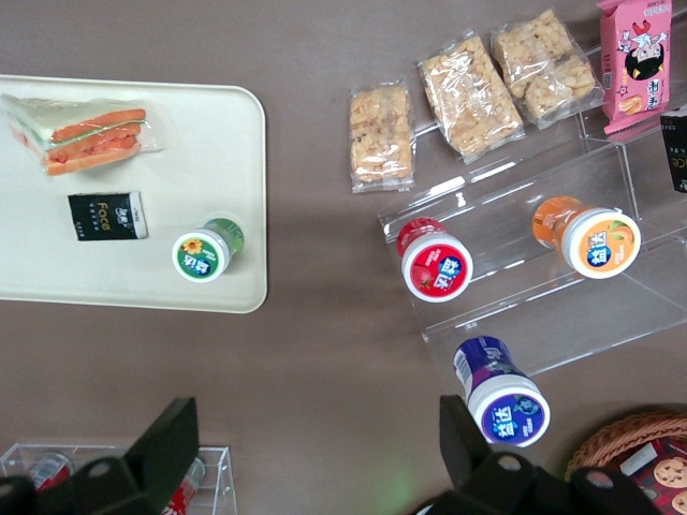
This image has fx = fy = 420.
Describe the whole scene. A grey-brown table seen from above holds a white tray on the left and a clear plastic organizer on the right, with packaged snacks and small white-lidded containers on and around them. A clear bin with red items sits at the bottom left and a woven basket at the bottom right. Black gripper parts reach in from the bottom edge.
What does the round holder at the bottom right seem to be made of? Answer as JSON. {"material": "brown woven wicker or similar"}
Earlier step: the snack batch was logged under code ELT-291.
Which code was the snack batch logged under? The snack batch was logged under code ELT-291.
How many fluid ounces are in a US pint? There are 16 US fluid ounces in a US pint.
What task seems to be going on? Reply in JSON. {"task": "sorting or moving packaged snacks and small containers between trays and holders"}
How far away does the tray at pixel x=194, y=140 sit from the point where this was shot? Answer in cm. 46.4 cm
